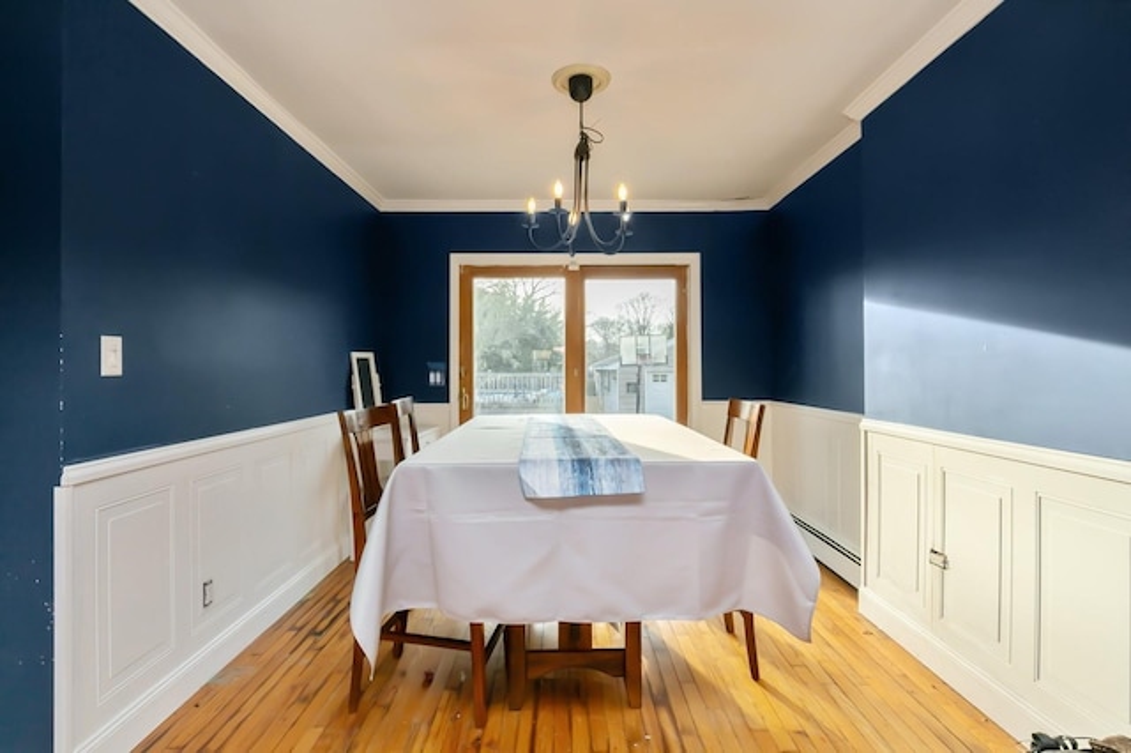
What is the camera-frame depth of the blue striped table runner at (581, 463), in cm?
166.5
